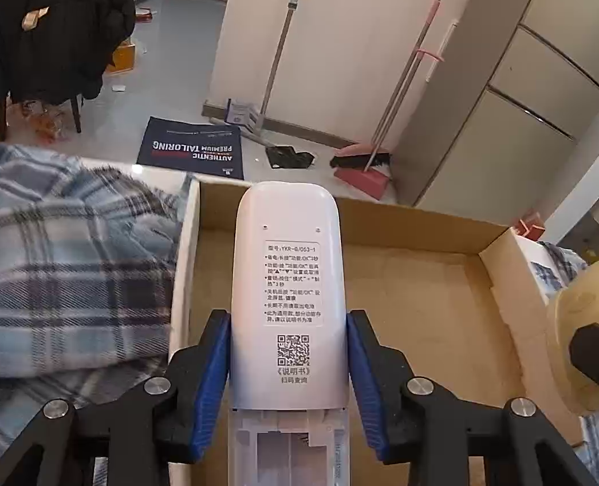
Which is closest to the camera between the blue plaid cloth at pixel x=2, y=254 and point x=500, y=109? It looks like the blue plaid cloth at pixel x=2, y=254 is nearer.
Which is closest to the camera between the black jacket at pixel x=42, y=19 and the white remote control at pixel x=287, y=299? It looks like the white remote control is nearer.
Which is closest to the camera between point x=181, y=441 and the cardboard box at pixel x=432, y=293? It looks like point x=181, y=441 is nearer.
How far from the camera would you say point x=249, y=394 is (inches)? It's about 3.9 in away.
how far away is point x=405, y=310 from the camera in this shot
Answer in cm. About 21.8 cm.
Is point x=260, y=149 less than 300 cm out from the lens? Yes
